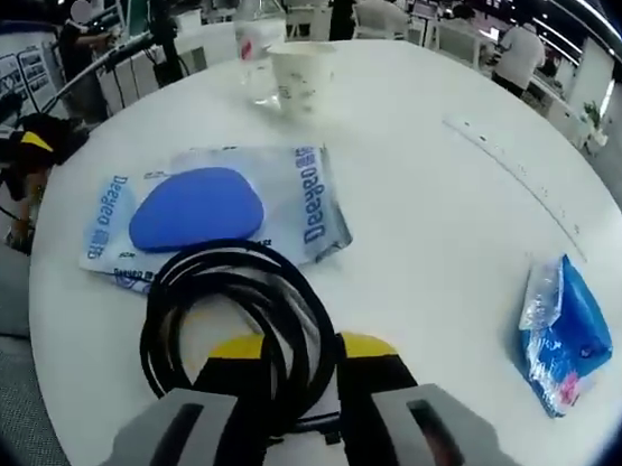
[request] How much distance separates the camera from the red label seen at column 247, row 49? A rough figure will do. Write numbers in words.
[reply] two hundred one millimetres
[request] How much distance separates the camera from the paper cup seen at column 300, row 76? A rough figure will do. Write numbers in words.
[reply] one hundred eighty-eight millimetres
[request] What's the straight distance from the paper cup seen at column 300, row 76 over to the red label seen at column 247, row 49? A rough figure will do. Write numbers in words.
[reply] eighty-six millimetres
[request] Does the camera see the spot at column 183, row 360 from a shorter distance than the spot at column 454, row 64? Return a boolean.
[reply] true
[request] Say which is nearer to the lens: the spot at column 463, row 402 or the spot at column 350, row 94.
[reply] the spot at column 463, row 402
